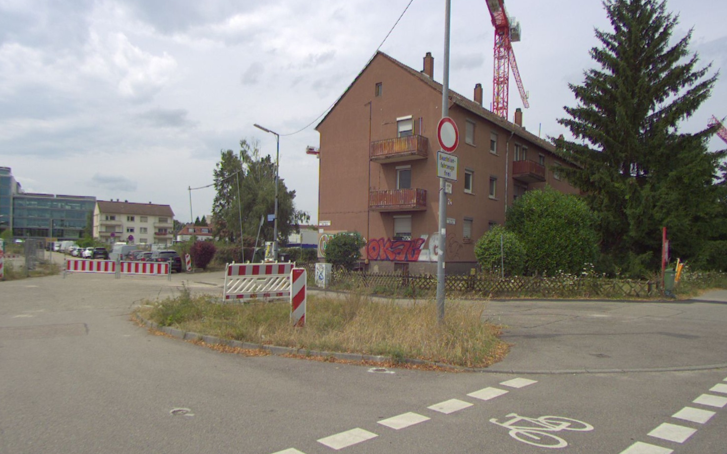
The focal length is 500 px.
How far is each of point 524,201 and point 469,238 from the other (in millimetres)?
3665

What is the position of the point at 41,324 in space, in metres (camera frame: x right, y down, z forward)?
(-6.72, 1.95, 9.79)

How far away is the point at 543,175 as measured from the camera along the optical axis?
35.7 metres

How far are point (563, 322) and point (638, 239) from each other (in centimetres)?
2233

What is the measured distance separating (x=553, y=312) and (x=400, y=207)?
16.4 meters

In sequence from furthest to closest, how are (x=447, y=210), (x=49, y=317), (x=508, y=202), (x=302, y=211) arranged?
1. (x=302, y=211)
2. (x=508, y=202)
3. (x=447, y=210)
4. (x=49, y=317)

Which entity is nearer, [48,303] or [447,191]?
[48,303]

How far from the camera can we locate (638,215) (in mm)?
28415

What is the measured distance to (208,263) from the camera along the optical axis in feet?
130

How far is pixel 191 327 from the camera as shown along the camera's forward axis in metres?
8.72

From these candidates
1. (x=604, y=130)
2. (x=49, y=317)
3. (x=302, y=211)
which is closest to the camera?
(x=49, y=317)

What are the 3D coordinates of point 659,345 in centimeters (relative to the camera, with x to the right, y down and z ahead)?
(473, 185, 848)

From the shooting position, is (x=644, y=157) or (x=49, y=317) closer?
(x=49, y=317)

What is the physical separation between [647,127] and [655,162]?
101 inches

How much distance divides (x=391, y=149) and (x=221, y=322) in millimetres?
20675

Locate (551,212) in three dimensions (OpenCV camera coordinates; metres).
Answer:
(10.19, -0.73, 28.57)

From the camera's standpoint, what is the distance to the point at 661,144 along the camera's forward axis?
102ft

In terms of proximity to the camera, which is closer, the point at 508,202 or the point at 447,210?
the point at 447,210

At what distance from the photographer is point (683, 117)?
1215 inches

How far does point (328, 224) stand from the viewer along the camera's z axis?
32.6 metres

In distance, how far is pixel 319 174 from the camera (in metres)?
33.1

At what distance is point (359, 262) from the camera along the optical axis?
30.2 meters

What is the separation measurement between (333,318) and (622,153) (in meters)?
27.1
